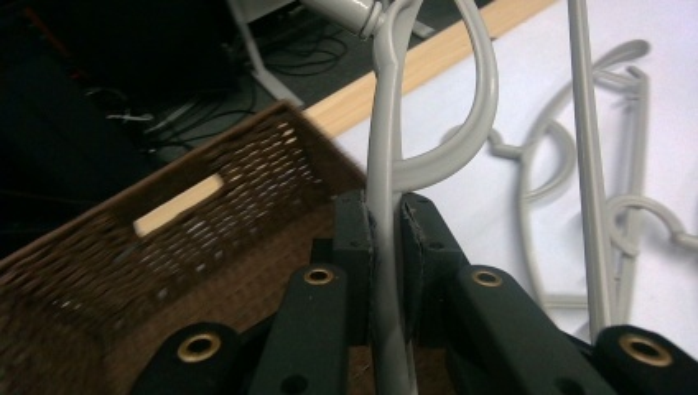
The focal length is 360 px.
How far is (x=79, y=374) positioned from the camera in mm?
270

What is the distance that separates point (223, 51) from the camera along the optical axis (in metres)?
1.38

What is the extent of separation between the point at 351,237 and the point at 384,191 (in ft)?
0.10

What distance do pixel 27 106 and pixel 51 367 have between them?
3.174 feet

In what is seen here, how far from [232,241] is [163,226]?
72mm

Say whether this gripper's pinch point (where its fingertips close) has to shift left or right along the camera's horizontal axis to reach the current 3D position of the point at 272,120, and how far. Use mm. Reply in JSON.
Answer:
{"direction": "left", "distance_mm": 75}

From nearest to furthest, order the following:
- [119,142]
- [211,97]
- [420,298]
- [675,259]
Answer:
[420,298] → [675,259] → [119,142] → [211,97]

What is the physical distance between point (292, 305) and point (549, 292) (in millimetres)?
301

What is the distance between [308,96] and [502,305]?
160.6cm

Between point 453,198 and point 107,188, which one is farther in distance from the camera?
point 107,188

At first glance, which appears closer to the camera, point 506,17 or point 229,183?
point 229,183

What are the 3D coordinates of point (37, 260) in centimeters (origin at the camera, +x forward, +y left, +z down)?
(25.9, 22.7, 4.7)

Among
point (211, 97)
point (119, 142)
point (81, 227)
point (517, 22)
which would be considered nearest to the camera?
point (81, 227)

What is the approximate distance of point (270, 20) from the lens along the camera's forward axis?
6.291 feet

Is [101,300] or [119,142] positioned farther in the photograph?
[119,142]

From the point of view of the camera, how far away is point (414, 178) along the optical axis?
0.384 feet

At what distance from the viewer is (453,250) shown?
7.7 cm

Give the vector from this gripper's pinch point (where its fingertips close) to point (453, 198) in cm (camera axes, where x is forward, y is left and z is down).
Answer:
(25.5, -9.9, -0.5)

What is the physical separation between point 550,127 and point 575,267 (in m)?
0.17

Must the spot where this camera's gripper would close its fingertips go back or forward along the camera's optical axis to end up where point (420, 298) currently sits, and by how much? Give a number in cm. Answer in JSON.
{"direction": "back", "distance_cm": 3.4}

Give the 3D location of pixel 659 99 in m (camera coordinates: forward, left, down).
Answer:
(0.401, -0.354, -0.111)

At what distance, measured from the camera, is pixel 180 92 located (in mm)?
1440

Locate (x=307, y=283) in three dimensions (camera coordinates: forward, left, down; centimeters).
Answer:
(6.9, 0.8, 1.7)

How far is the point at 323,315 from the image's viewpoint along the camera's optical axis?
0.06 meters

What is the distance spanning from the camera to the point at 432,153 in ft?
0.40

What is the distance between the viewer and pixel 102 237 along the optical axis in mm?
279

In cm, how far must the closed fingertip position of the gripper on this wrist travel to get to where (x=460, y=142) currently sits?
3.8
